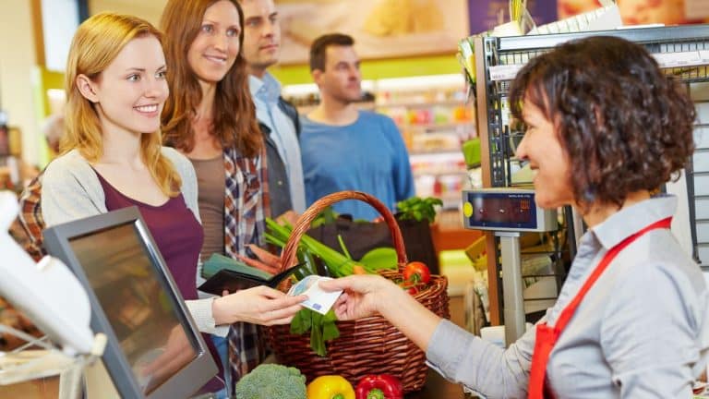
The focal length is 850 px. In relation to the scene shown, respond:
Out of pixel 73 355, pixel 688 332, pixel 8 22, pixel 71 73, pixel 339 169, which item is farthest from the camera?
pixel 8 22

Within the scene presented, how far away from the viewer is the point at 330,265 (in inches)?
96.0

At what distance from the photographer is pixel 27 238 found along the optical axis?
2320 millimetres

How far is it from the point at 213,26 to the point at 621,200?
6.61 ft

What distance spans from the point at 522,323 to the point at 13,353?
51.0 inches

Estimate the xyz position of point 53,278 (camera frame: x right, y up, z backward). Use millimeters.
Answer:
(-367, -96, -1036)

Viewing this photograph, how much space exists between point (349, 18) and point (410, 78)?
3.50 feet

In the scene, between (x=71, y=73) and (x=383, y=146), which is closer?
(x=71, y=73)

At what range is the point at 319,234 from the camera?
118 inches

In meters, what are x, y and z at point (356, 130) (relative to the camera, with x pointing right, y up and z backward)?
(0.01, 0.38, -4.75)

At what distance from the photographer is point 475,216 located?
2.12 metres

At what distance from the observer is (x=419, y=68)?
10422 millimetres

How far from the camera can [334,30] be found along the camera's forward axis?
10.3m

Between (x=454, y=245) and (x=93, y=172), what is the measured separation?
302 inches

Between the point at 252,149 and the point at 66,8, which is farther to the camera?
the point at 66,8

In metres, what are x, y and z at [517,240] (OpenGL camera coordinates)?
(0.39, -0.10, -2.06)

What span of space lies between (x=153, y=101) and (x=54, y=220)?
1.41 feet

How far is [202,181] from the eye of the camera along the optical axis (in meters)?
3.02

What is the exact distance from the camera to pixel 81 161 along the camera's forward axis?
2143 mm

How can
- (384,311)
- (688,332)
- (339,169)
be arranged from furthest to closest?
(339,169) > (384,311) > (688,332)

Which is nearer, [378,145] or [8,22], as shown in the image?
[378,145]

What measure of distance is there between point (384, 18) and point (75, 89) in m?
8.13

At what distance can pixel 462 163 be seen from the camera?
382 inches
